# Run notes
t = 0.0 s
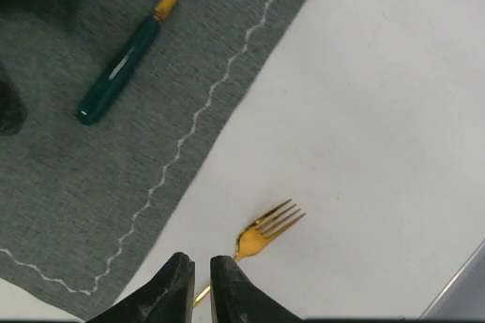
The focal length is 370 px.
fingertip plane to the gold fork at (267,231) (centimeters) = 10.1
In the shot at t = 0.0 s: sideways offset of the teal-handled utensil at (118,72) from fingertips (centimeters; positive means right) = -5.9
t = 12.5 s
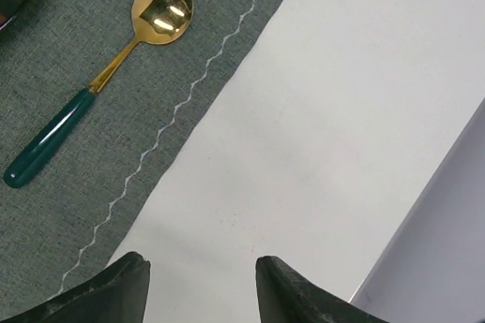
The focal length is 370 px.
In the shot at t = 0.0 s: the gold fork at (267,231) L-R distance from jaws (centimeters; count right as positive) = 5.0
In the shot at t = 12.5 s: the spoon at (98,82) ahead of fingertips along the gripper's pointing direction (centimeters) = 15.7
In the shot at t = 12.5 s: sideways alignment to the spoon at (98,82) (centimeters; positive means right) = -7.6
